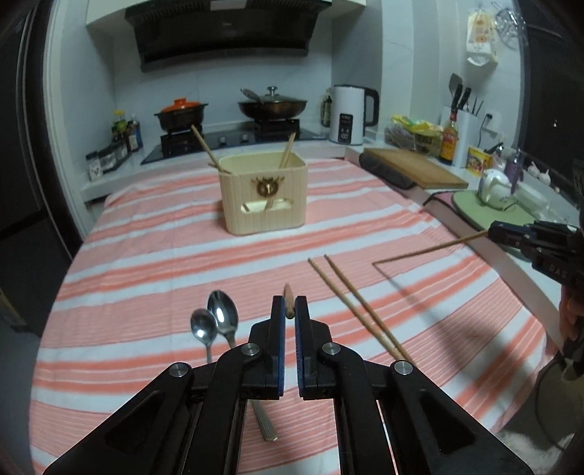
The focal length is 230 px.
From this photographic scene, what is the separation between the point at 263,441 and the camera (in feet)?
0.523

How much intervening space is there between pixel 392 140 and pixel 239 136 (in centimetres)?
67.7

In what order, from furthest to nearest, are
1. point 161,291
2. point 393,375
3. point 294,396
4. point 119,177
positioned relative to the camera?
point 119,177 → point 161,291 → point 294,396 → point 393,375

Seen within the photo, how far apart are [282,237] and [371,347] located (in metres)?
0.257

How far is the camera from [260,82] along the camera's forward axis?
42.56 inches

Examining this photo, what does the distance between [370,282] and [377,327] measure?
8.4cm

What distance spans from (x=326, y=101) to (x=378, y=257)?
3.687 feet

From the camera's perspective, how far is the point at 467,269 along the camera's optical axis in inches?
13.90

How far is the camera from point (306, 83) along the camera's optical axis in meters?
1.153

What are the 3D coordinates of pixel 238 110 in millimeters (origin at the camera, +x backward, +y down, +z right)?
(-1145, -713, -295)

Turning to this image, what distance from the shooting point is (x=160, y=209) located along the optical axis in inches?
20.66

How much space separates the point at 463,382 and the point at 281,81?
4.717ft

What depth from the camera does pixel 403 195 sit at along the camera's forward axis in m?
0.582

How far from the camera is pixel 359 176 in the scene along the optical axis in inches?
27.13

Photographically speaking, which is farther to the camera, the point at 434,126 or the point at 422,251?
the point at 434,126

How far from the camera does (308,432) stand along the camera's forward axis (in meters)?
0.169

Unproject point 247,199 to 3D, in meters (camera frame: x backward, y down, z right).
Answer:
(-0.401, -0.068, -0.079)

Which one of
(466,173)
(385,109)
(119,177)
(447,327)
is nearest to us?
(447,327)

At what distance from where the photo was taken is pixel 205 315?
0.262 m

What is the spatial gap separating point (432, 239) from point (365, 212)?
0.548ft

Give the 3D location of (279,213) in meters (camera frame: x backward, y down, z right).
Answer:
(-0.434, -0.045, -0.024)

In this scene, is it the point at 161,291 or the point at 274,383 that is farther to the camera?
the point at 161,291

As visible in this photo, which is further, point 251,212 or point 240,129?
point 240,129
